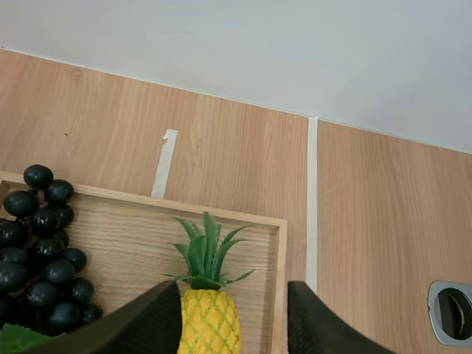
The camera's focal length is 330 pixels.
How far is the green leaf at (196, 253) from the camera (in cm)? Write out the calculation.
Physical size ~ 3.2 cm
Edge pixels: (195, 276), (197, 237)
Apparent size = sqrt((197 - 195)**2 + (276 - 237)**2) = 39 px
Distance from the camera = focal length * physical size / apparent size = 330 * 3.2 / 39 = 27.1 cm
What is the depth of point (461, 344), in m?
0.35
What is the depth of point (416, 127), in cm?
41.8
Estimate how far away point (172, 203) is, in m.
0.30
